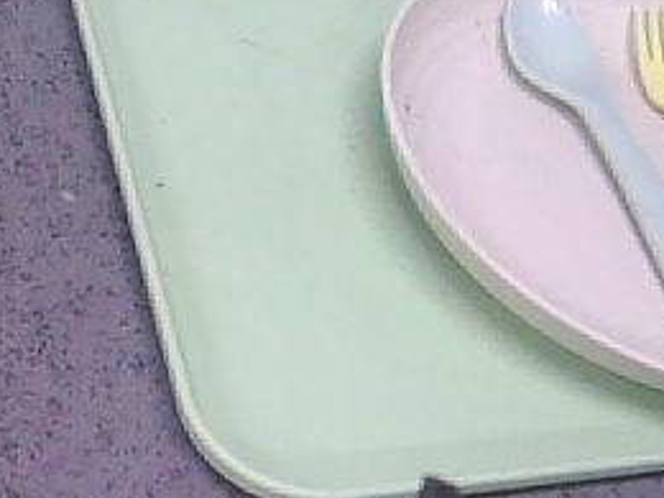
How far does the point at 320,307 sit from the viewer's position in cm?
35.7

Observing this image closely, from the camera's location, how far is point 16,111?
0.38m

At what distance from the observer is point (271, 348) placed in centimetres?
34.3

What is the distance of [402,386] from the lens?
1.137 feet

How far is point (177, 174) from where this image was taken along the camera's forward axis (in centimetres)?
37.7

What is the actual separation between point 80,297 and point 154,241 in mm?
30

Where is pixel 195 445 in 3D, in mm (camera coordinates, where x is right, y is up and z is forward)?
(-34, -49, 307)

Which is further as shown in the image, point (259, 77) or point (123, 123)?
point (259, 77)

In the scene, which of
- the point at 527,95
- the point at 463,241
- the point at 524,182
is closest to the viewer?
the point at 463,241

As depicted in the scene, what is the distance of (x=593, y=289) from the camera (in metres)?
0.39

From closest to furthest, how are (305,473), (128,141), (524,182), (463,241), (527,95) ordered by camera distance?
(305,473) → (463,241) → (128,141) → (524,182) → (527,95)

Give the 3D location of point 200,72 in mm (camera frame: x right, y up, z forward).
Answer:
(-43, 58, 410)

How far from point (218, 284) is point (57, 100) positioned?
0.276 feet

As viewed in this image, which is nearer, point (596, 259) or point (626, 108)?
point (596, 259)

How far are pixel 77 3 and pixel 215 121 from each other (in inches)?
2.27

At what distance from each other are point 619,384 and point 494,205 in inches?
2.74

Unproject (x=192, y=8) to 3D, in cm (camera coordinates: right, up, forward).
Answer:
(-4.8, 8.2, 43.1)

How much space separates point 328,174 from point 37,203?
93 millimetres

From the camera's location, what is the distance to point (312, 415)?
0.33 m

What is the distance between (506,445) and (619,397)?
4.2 centimetres

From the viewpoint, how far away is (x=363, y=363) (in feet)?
1.14

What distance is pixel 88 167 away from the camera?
1.218ft

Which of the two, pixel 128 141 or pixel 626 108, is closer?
pixel 128 141
